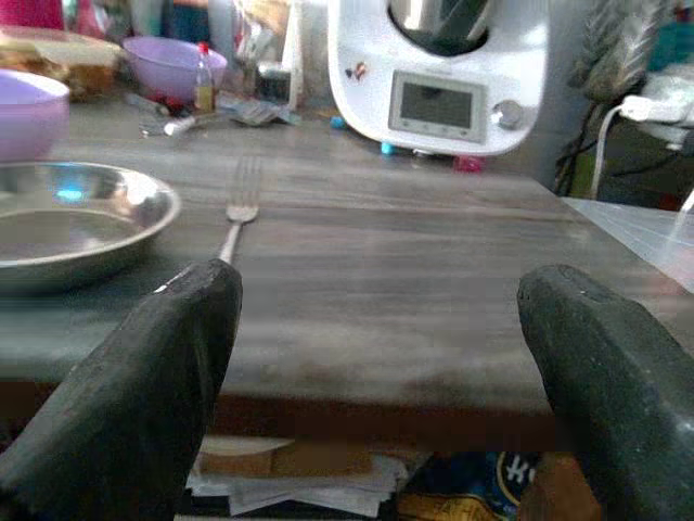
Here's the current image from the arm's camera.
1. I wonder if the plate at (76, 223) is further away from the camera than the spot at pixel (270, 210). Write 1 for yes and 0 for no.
0
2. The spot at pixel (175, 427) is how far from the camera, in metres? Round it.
0.07 metres.
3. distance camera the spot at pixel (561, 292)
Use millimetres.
84 millimetres.
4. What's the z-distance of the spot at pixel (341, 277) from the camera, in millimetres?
268 millimetres.
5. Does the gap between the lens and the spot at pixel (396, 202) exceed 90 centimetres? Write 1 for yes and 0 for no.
0
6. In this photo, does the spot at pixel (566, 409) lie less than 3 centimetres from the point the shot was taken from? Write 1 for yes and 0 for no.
0
